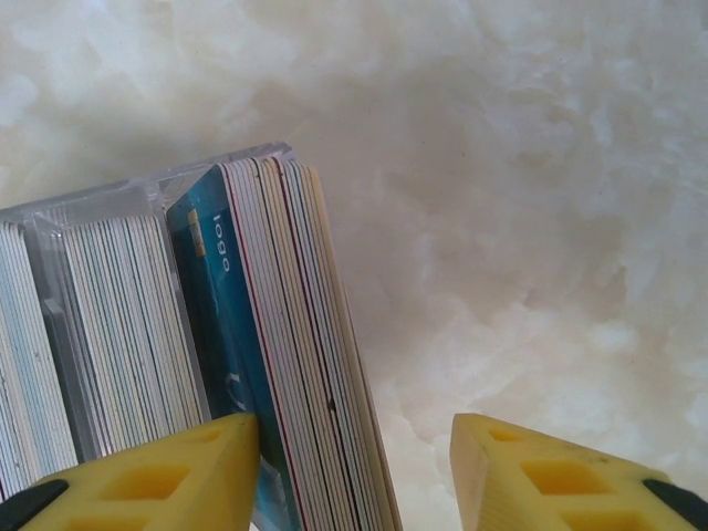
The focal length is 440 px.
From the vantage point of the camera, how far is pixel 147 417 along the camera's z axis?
0.097 metres

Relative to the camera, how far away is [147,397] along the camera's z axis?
9.7 centimetres

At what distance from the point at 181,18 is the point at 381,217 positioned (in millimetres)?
100

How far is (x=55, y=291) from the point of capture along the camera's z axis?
9.5 cm

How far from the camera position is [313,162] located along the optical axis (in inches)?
6.19

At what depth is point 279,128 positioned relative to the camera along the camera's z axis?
0.512ft

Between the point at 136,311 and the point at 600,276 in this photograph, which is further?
the point at 600,276

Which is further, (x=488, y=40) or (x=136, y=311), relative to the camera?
(x=488, y=40)

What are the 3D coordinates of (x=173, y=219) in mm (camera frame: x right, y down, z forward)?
(-41, -12, 99)

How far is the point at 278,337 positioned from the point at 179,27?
5.15 inches

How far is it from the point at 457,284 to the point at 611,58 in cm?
10.2

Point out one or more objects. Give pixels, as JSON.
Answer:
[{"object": "clear rack", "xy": [100, 216]}]

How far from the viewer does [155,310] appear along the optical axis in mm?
97

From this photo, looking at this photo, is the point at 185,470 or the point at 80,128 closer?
the point at 185,470

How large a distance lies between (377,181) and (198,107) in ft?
0.227

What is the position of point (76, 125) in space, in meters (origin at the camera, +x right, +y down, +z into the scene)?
(-0.099, -0.051, 0.153)

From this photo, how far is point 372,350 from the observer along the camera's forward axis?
0.529 ft

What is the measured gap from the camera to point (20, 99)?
0.498 feet
